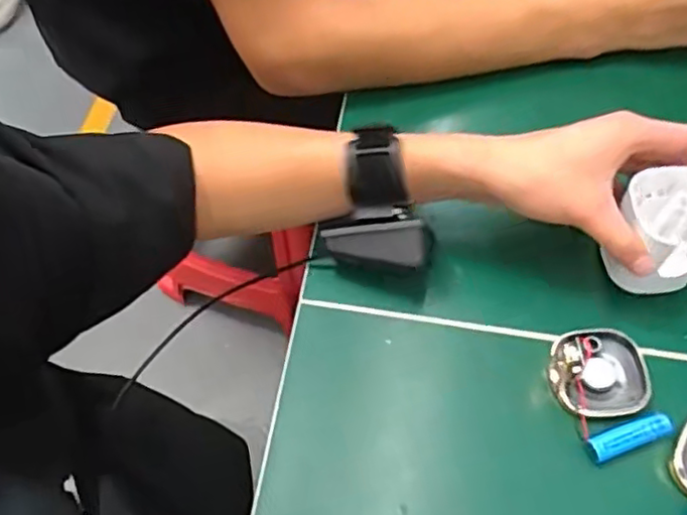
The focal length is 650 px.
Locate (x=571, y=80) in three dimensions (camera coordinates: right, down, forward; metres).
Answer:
(0.192, -0.150, 0.554)

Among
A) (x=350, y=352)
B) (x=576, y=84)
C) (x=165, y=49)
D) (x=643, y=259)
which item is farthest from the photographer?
(x=165, y=49)

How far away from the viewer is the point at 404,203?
0.414 m

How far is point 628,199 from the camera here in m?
0.405

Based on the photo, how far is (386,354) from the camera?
418 mm

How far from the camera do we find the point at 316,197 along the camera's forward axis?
1.370 ft

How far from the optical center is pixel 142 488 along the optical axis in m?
0.474

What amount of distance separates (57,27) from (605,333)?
628 mm

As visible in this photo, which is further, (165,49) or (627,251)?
(165,49)

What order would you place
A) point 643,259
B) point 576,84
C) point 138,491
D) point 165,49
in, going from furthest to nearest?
point 165,49, point 576,84, point 138,491, point 643,259

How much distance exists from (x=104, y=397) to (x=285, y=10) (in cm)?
34.2

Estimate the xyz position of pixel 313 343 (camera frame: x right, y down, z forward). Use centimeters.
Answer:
(-1.9, 5.5, 42.0)

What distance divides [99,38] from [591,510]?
0.630 metres

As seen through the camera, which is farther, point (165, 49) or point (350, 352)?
point (165, 49)

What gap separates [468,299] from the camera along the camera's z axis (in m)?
0.434

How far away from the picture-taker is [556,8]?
51.0 cm

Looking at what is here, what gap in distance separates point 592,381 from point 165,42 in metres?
0.504

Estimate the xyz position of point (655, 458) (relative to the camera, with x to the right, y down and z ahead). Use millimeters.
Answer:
(181, 116, 381)

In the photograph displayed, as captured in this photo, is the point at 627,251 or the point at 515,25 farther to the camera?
the point at 515,25

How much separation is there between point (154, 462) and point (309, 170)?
255 mm

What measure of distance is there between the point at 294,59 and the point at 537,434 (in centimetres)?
33.2

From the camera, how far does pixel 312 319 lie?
0.428 m

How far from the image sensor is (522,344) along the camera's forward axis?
420 mm
